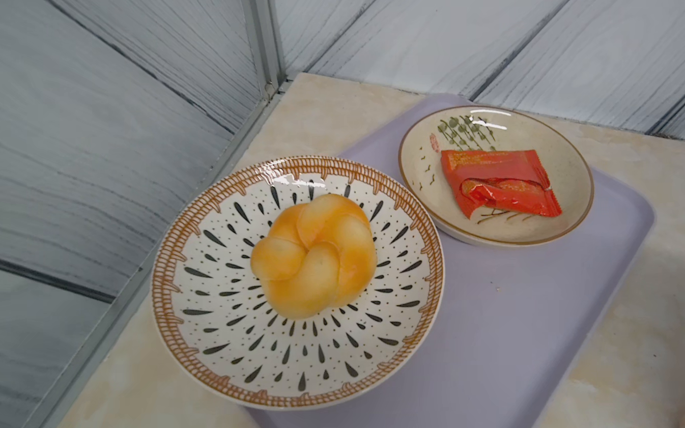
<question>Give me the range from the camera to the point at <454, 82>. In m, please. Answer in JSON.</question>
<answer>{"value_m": 0.458}</answer>
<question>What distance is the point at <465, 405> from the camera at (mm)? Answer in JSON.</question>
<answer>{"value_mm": 213}</answer>
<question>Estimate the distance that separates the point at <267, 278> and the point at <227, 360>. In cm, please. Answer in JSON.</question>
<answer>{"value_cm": 5.7}</answer>
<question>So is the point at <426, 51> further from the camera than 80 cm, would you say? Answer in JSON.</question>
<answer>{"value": false}</answer>
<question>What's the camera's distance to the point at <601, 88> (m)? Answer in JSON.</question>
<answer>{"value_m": 0.410}</answer>
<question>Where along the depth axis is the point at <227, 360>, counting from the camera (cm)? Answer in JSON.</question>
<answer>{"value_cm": 21.6}</answer>
